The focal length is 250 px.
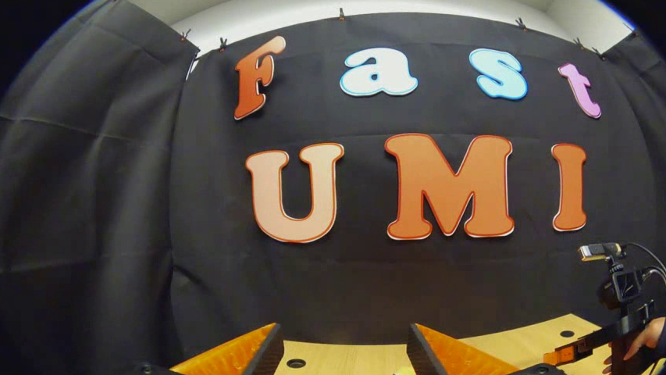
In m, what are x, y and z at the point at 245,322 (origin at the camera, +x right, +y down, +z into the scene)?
(-0.304, 0.499, 0.686)

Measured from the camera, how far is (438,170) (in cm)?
66.6

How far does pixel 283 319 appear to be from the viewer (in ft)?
2.25

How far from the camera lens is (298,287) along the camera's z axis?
695 mm

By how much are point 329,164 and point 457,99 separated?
0.48m

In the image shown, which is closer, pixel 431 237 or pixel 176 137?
pixel 431 237

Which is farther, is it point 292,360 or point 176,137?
point 176,137

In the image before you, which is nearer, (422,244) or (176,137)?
(422,244)

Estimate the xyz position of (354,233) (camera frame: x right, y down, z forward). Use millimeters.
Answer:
(60, 146, 693)

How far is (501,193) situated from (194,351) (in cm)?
124.2

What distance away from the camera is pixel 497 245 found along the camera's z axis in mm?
590

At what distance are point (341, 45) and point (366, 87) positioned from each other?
268mm

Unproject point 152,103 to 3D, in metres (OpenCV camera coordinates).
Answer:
(-0.756, -0.436, 0.797)

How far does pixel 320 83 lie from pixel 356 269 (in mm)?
700

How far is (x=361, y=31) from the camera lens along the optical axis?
82.4cm

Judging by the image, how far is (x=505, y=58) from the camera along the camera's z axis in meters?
0.66

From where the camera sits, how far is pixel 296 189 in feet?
2.44

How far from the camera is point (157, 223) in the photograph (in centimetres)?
75.1

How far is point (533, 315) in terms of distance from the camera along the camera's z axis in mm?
503

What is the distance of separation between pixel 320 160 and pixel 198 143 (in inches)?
20.23

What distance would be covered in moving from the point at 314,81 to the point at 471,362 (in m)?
0.91
